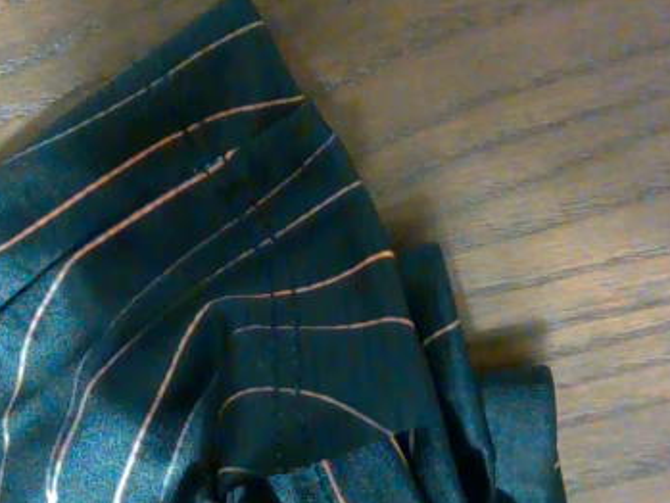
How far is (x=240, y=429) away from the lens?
104 millimetres

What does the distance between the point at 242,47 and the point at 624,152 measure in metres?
0.061

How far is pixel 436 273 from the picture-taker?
106 mm

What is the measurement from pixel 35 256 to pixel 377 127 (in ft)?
0.197

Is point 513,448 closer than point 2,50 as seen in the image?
No

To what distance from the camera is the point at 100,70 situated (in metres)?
0.094

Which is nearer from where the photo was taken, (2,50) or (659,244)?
(2,50)

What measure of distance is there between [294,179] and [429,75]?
0.025 m

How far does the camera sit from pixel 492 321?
0.373 ft

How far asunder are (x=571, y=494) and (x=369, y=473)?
4.5 cm

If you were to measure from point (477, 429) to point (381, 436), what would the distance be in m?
0.016

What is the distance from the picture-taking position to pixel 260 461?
0.104 m

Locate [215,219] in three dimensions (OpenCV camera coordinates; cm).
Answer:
(-2.0, -0.5, 10.0)

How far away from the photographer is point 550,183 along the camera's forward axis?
0.351 ft

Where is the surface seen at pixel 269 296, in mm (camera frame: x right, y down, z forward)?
(-11, 7, 103)

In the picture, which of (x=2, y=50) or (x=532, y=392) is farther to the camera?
(x=532, y=392)

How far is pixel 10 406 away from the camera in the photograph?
10.4cm

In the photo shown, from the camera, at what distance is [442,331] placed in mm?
107

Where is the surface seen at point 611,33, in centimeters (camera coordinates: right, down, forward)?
(3.9, -3.2, 10.1)

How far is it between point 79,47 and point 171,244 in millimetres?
34

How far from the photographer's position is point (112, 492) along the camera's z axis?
0.104 meters
